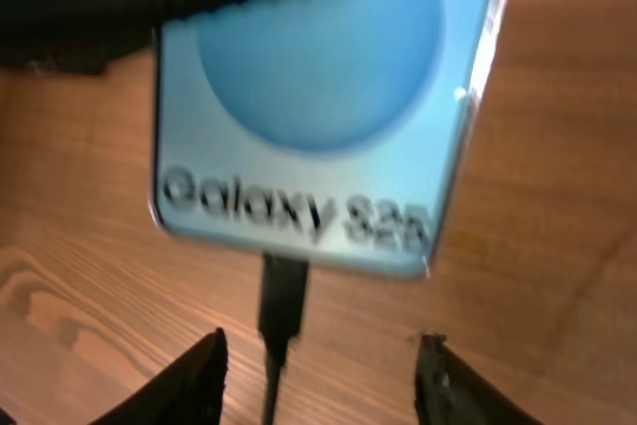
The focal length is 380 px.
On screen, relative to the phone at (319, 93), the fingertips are lower.
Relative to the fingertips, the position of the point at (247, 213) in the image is higher.
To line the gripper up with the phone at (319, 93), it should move 0.1 cm left and 6.0 cm up.
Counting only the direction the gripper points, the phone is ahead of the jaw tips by 1.5 cm.
